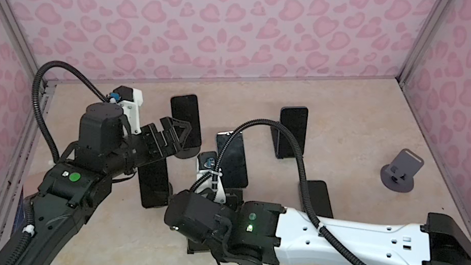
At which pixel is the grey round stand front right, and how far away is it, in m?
(398, 176), 0.957 m
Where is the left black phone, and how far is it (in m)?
(153, 180), 0.909 m
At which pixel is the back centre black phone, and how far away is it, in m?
(185, 107), 0.972 m
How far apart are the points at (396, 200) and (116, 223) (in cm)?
70.3
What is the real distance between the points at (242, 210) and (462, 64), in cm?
82.9
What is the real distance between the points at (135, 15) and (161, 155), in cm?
56.6
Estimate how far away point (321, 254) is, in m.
0.482
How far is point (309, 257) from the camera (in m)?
0.497
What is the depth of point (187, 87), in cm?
121.3
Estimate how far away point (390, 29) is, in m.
1.133
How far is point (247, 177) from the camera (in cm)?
96.1
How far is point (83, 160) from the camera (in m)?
0.573
